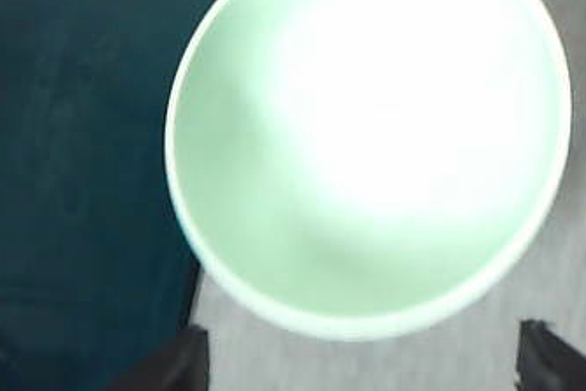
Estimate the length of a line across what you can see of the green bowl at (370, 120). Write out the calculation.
Real span ≈ 13.5 cm
Opposite edges: (166, 128), (569, 128)
Apparent span = 569 - 166 = 403 px
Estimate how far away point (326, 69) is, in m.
0.327
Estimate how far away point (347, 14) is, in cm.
31.5
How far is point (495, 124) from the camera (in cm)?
29.9
